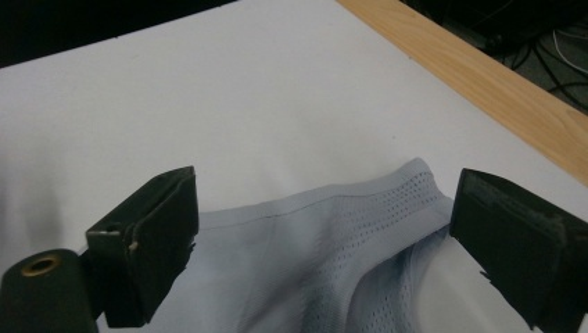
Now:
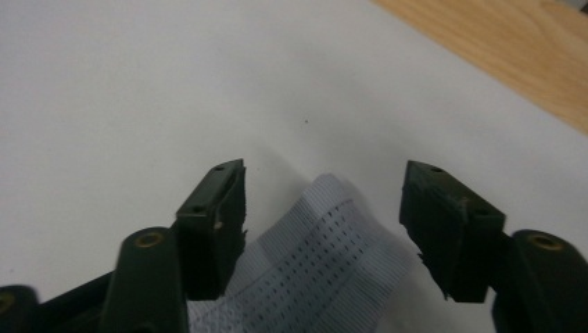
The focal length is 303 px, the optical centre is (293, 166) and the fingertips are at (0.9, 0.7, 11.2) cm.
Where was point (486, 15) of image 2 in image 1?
[525, 110]
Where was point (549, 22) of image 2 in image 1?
[572, 124]
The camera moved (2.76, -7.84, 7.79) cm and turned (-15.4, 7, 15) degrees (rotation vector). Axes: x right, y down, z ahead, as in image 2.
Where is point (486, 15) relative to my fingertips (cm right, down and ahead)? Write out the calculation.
In image 1: (525, 110)
Lens distortion: small
With the camera's turn undone = (525, 110) rotated by (15.4, -7, -15) degrees = (460, -29)
Parallax in y = -29 − 15 = -44 px
Pixels from centre = -29 − 166 = -195 px
Depth = (focal length × move down − pixels from centre × move ahead) ÷ parallax = (303 × (-7.84) − (-195) × 7.79) ÷ (-44) = (-2375.52 − (-1519.05)) ÷ (-44) = -856.47 ÷ (-44) = 19.5 cm
Right of the camera ≈ 12.6 cm
Down from the camera ≈ -9.8 cm
From the fingertips = (right, down, depth) − fingertips = (12.6, -9.8, 19.5) − (0.9, 0.7, 11.2) = (11.7, -10.5, 8.3) cm
Between the fingers? no
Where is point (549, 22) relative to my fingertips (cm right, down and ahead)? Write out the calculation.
In image 1: (572, 124)
Lens distortion: small
With the camera's turn undone = (572, 124) rotated by (15.4, -7, -15) degrees = (505, -24)
Parallax in y = -24 − 22 = -46 px
Pixels from centre = -24 − 166 = -190 px
Depth = (focal length × move down − pixels from centre × move ahead) ÷ parallax = (303 × (-7.84) − (-190) × 7.79) ÷ (-46) = (-2375.52 − (-1480.1)) ÷ (-46) = -895.42 ÷ (-46) = 19.5 cm
Right of the camera ≈ 16.7 cm
Down from the camera ≈ -9.4 cm
From the fingertips = (right, down, depth) − fingertips = (16.7, -9.4, 19.5) − (0.9, 0.7, 11.2) = (15.8, -10.1, 8.3) cm
Between the fingers? no
